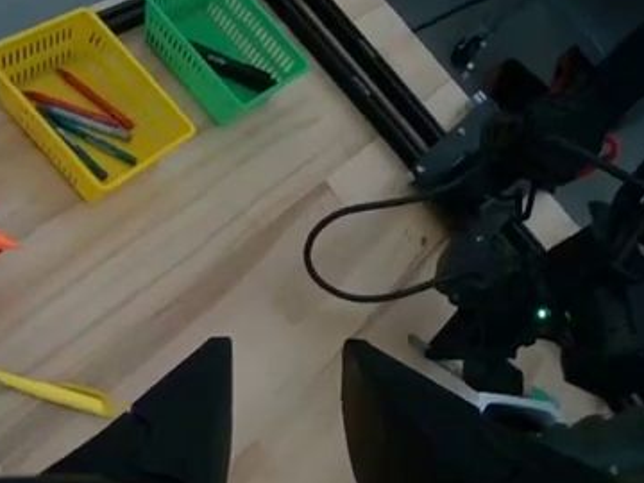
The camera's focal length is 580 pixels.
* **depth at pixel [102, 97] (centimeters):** 53.1
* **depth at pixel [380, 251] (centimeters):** 64.5
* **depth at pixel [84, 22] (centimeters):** 50.2
